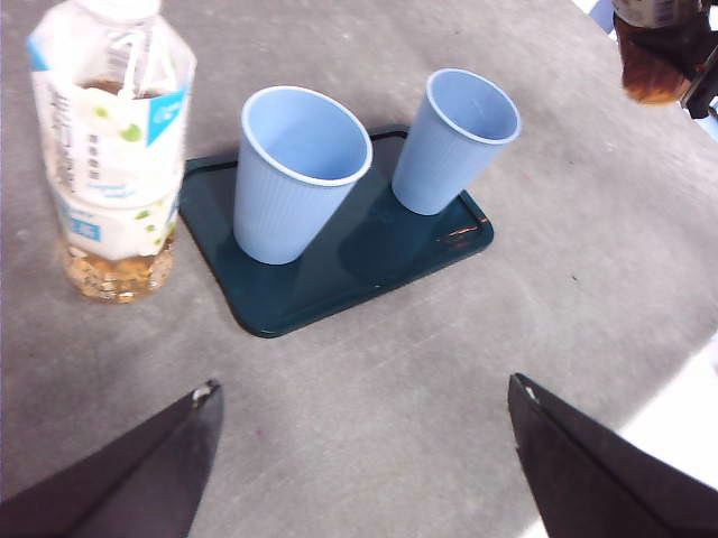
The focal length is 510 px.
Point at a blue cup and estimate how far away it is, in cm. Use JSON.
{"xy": [434, 165], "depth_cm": 42.2}
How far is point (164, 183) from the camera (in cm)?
25.5
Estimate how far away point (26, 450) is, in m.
0.270
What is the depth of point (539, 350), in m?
0.446
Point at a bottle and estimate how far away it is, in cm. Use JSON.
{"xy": [113, 72], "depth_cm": 20.6}
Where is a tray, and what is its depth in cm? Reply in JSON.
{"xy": [375, 247], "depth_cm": 43.5}
